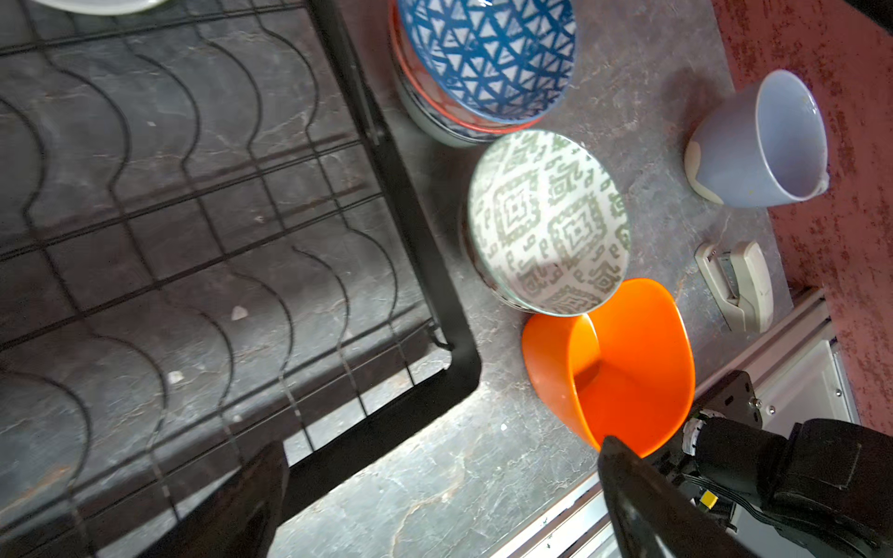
Q: Compute the distance from the fingertips to the blue lattice bowl at (x=497, y=49).
A: 24.4 cm
Q: Looking at the image, is the orange bowl at (x=609, y=363) situated on the gripper's left or right?
A: Right
Q: Along the tool's pointing axis, how far past the tip is the orange bowl at (x=609, y=363)?
A: 16.5 cm
